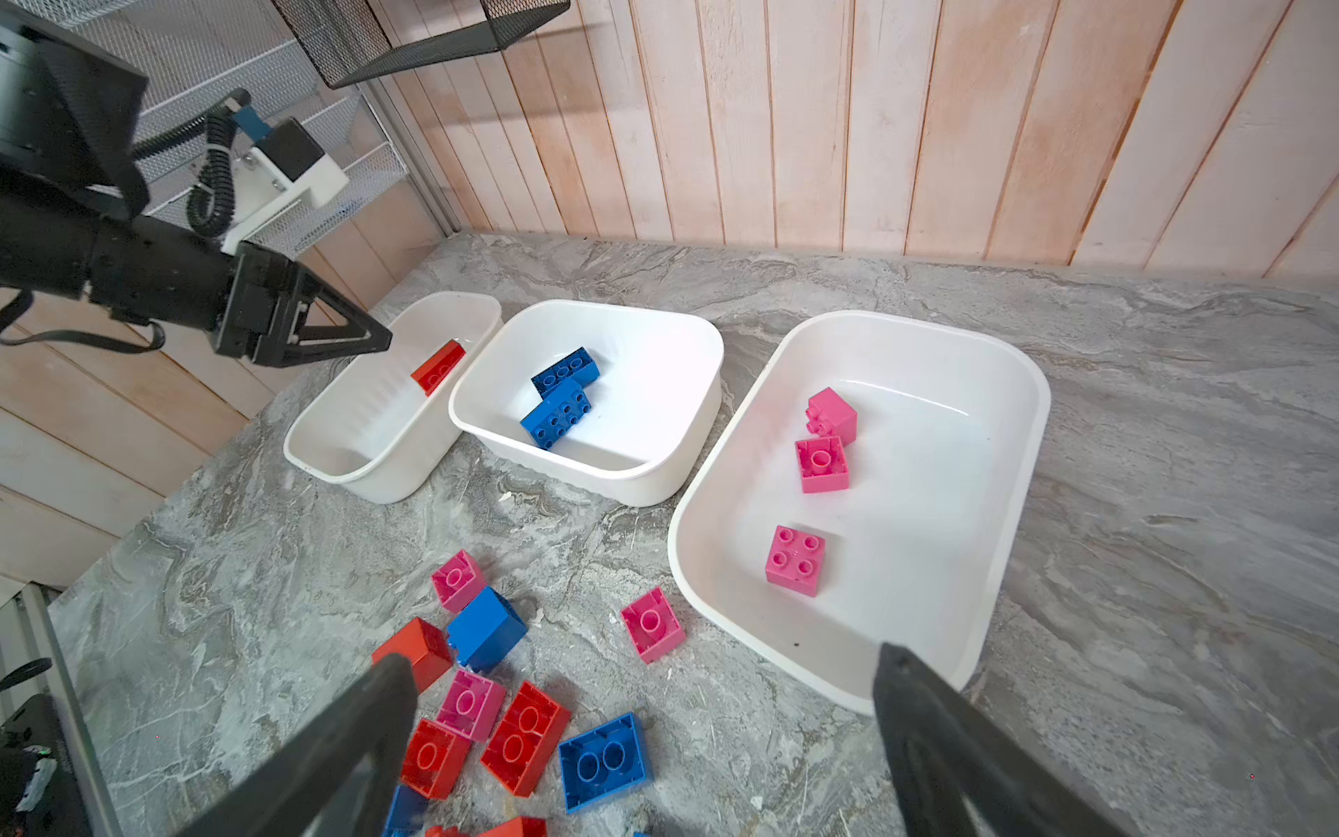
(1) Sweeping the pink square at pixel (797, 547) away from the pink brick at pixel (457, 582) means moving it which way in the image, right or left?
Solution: right
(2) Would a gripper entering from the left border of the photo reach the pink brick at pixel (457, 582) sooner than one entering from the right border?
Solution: yes
